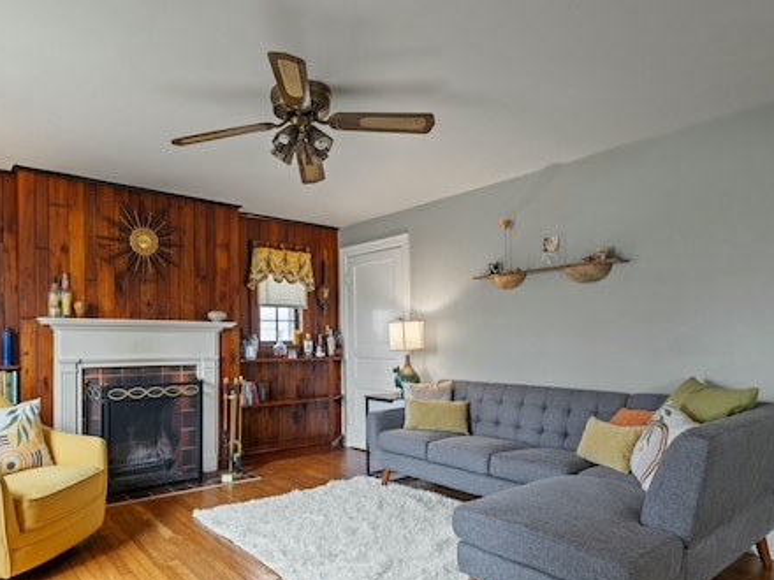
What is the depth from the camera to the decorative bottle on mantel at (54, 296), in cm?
407.4
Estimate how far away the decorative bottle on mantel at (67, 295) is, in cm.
411.3
